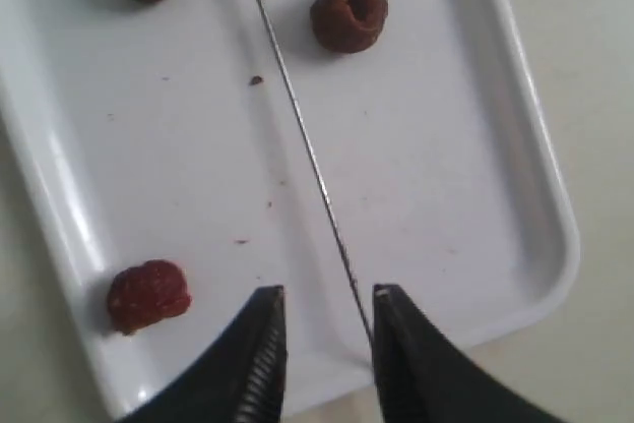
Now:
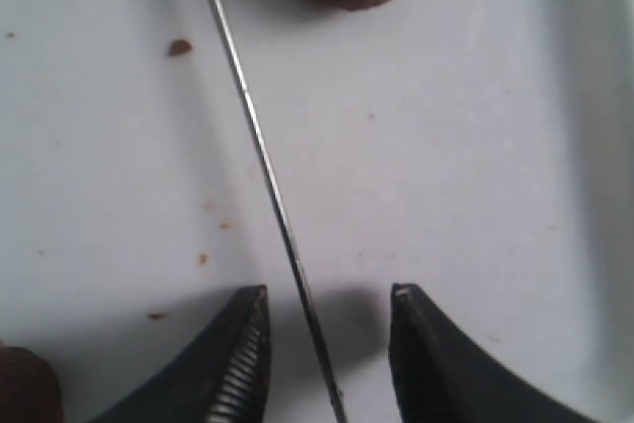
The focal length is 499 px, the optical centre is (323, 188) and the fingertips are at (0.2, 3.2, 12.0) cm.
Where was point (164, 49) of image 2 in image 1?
[245, 81]
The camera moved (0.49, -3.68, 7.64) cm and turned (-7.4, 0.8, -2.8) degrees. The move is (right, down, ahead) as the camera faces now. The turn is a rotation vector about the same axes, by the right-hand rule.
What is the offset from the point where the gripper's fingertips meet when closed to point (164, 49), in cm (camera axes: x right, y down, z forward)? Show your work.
In image 1: (245, 81)
Lens distortion: small
With the camera's turn undone = (245, 81) rotated by (7.4, -0.8, 2.8) degrees = (242, 7)
Shift in x = 242 - 164 = 78 px
Pixels from centre = 242 - 323 = -81 px
Depth = (focal length * move right - pixels from centre * move ahead) / shift = (499 * 0.49 - (-81) * 7.64) / 78 = (244.51 - (-618.84)) / 78 = 863.35 / 78 = 11.1 cm
Right of the camera = (x - centre x) * depth / focal length = (164 - 323) * 11.1 / 499 = -3.5 cm
Down from the camera = (y - centre y) * depth / focal length = (49 - 188) * 11.1 / 499 = -3.1 cm
Offset = (right, down, depth) - fingertips = (-3.5, -3.1, 11.1) - (0.2, 3.2, 12.0) = (-3.7, -6.3, -0.9) cm
If I closed now, would that point be between the fingertips? no
